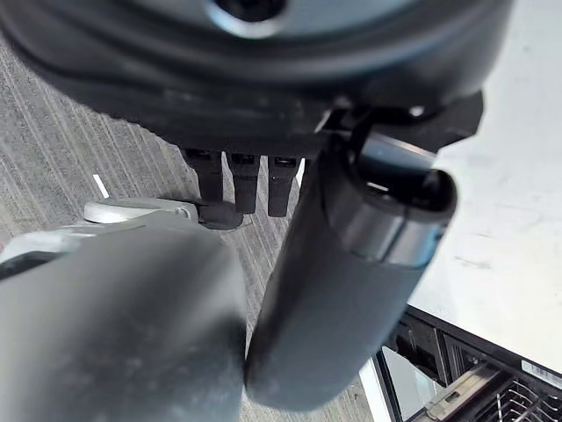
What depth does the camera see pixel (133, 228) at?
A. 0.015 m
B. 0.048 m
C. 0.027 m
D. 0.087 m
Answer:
D
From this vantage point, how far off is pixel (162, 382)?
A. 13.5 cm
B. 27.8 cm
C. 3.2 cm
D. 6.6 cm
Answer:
D
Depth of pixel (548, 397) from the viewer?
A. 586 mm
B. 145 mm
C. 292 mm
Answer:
C
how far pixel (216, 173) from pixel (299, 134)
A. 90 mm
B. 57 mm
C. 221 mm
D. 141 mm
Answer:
A
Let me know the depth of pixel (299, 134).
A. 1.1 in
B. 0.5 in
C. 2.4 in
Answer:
C
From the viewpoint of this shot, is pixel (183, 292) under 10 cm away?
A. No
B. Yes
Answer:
B
